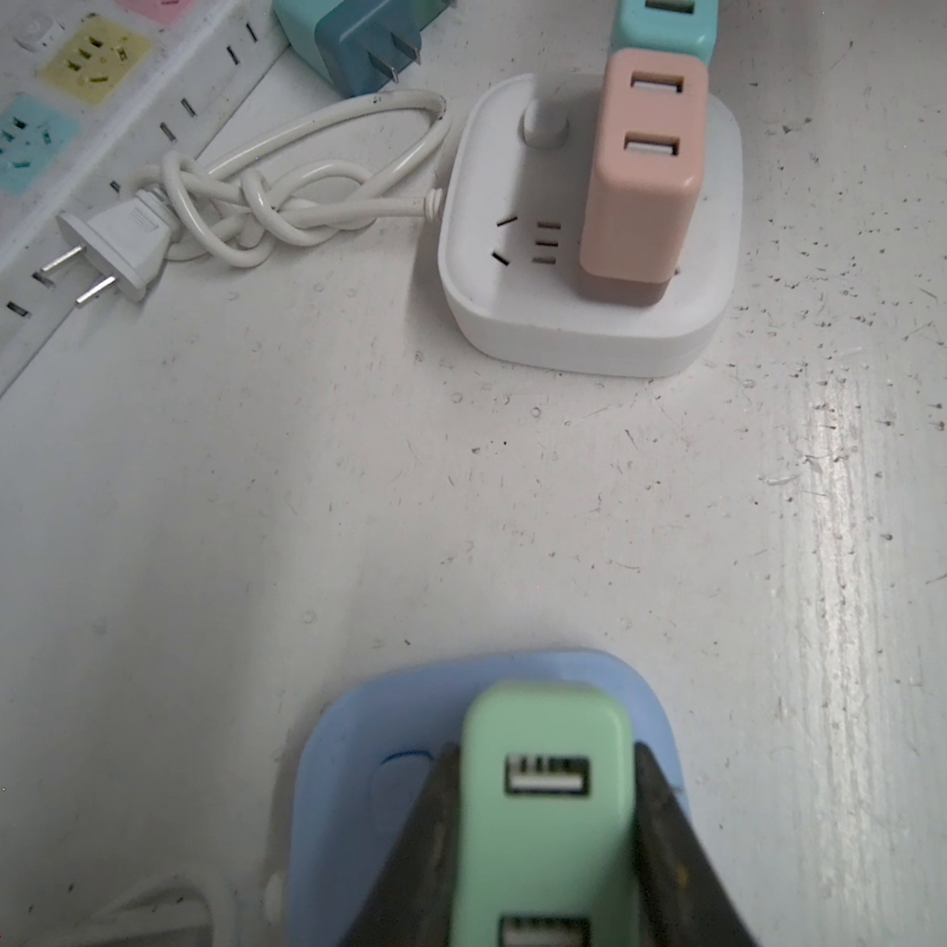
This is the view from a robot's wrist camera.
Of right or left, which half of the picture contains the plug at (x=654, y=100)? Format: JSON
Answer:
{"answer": "right"}
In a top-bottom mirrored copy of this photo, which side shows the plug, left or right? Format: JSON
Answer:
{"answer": "right"}
